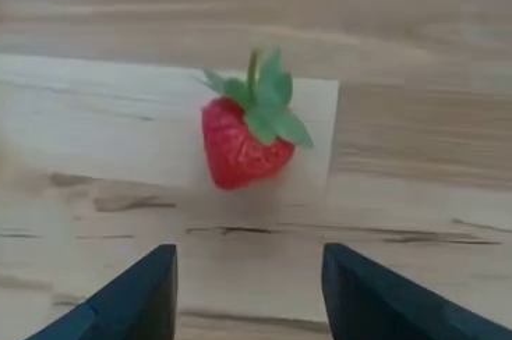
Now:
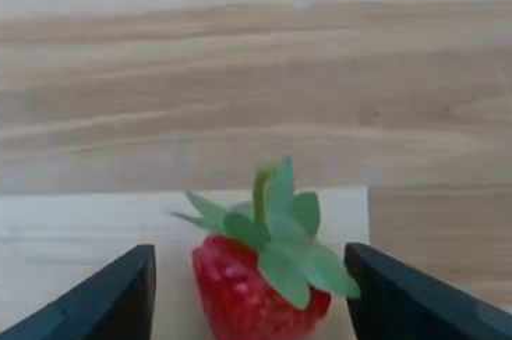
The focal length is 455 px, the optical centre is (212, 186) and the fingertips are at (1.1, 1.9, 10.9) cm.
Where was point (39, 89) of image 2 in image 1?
out of view
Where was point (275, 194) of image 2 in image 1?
[265, 73]
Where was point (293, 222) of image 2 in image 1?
[275, 94]
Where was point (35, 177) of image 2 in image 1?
[88, 47]
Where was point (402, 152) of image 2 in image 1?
[370, 57]
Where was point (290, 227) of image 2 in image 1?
[272, 97]
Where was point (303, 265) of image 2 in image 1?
[276, 124]
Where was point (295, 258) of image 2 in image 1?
[271, 119]
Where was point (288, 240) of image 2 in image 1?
[268, 106]
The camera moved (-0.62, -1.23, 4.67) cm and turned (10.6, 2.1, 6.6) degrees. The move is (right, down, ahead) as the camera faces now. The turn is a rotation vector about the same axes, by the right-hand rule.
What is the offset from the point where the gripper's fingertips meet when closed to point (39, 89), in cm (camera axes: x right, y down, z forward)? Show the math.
Same point in image 1: out of view, so can't triangulate
Estimated depth ≈ 13.8 cm
Right of the camera = (x − centre x) × depth ÷ focal length = (39 − 212) × 13.8 ÷ 455 = -5.2 cm
Down from the camera = (y − centre y) × depth ÷ focal length = (89 − 186) × 13.8 ÷ 455 = -2.9 cm
Offset = (right, down, depth) − fingertips = (-5.2, -2.9, 13.8) − (1.1, 1.9, 10.9) = (-6.3, -4.8, 2.9) cm
Is that point where the fingertips would close? no
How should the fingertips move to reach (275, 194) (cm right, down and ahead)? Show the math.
Same point in image 1: (265, 73)
Lens distortion: small
Corrected for the turn = (265, 73) rotated by (-10.6, -2.1, -6.6) degrees = (239, 155)
Disparity in y = 155 − 194 = -39 px
Pixels from centre = 155 − 186 = -31 px
Depth = (focal length × move down − pixels from centre × move ahead) ÷ disparity = (455 × (-1.23) − (-31) × 4.67) ÷ (-39) = (-559.65 − (-144.77)) ÷ (-39) = -414.88 ÷ (-39) = 10.6 cm
Right of the camera = (x − centre x) × depth ÷ focal length = (275 − 212) × 10.6 ÷ 455 = 1.5 cm
Down from the camera = (y − centre y) × depth ÷ focal length = (194 − 186) × 10.6 ÷ 455 = 0.2 cm
Offset = (right, down, depth) − fingertips = (1.5, 0.2, 10.6) − (1.1, 1.9, 10.9) = (0.4, -1.7, -0.3) cm
Is that point where the fingertips would close? maybe
